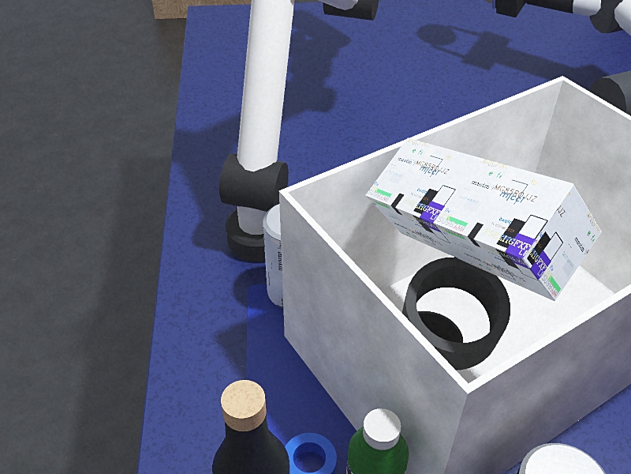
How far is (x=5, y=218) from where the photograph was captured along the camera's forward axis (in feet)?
6.606

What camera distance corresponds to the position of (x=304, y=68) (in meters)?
1.217

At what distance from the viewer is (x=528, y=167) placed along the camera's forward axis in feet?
2.807

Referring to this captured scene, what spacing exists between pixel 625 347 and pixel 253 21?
51.4cm

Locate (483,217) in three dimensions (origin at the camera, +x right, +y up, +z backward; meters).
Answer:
(0.139, 0.016, -0.560)

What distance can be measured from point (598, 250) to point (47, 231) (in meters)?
1.601

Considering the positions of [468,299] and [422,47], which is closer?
[468,299]

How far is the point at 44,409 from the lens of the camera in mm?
1557

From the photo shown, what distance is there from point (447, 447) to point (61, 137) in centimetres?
207.4

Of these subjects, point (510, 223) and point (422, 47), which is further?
point (422, 47)

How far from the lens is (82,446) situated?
1.492m

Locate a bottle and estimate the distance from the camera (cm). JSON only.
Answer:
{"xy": [378, 445], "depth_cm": 54.6}

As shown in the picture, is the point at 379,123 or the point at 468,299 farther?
the point at 379,123

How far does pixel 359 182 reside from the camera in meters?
0.685

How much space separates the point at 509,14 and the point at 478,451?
761 millimetres

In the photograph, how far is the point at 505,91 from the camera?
1.168 metres

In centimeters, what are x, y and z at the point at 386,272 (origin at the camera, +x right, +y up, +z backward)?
(8.6, -4.3, -81.9)

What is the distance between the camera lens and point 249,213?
0.836 meters
